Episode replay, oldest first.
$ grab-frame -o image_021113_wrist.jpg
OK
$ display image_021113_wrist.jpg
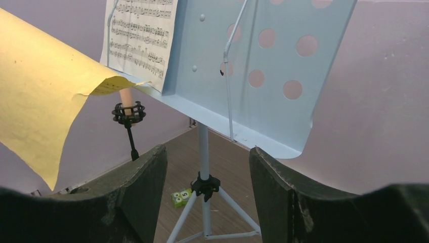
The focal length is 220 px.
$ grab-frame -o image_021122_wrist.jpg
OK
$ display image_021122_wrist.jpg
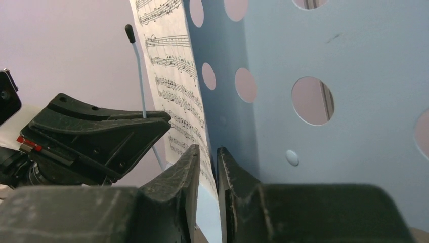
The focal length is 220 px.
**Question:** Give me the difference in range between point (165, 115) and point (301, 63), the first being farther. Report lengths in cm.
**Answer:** around 14.4 cm

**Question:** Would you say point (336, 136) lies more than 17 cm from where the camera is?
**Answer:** no

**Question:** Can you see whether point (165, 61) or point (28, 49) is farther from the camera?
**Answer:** point (28, 49)

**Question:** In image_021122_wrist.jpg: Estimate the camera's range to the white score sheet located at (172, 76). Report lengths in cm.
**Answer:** around 20.4 cm

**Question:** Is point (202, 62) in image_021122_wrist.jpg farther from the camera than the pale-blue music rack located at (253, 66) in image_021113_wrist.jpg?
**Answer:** no

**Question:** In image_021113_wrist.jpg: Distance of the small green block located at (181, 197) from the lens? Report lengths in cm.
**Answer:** around 71.9 cm

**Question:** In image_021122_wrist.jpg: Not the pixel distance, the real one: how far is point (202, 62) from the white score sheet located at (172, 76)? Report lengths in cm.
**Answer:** around 6.0 cm

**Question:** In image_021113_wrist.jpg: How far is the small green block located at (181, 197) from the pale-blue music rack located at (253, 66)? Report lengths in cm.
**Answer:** around 58.6 cm

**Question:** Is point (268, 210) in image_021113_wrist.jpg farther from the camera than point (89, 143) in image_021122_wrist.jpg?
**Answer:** no

